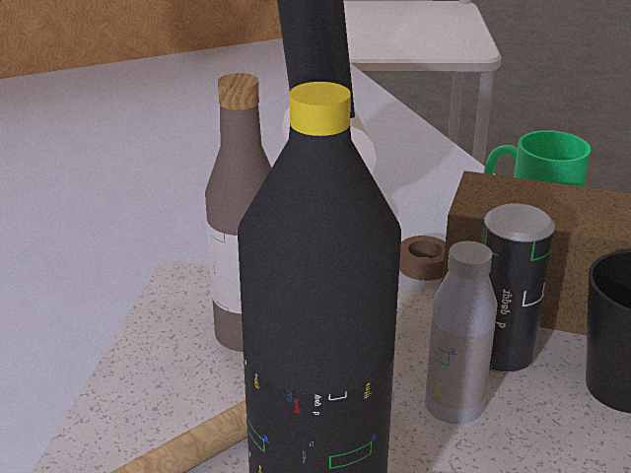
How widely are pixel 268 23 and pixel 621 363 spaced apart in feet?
2.95

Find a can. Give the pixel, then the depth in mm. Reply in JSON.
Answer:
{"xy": [517, 280], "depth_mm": 695}

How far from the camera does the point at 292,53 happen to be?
2.609ft

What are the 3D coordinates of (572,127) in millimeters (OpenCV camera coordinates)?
(768, -326, 2734)

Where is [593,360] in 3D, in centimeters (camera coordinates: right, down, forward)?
(21.4, 9.6, 70.6)

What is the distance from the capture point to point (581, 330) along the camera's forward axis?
789mm

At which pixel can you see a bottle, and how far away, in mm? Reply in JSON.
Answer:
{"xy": [461, 336], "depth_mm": 653}

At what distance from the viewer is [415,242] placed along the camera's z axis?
887 mm

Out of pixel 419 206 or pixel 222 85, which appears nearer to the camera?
pixel 222 85

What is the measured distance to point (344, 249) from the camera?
1.490ft

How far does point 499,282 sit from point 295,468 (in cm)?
25.2

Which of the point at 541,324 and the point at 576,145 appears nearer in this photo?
the point at 541,324

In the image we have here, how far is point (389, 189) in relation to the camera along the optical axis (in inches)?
39.97

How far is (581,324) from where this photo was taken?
0.79 metres

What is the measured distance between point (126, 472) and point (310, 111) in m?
0.31

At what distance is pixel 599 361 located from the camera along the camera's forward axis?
2.288ft

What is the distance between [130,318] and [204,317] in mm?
65

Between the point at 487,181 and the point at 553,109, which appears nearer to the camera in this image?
the point at 487,181

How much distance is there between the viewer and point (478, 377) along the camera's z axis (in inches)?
26.65
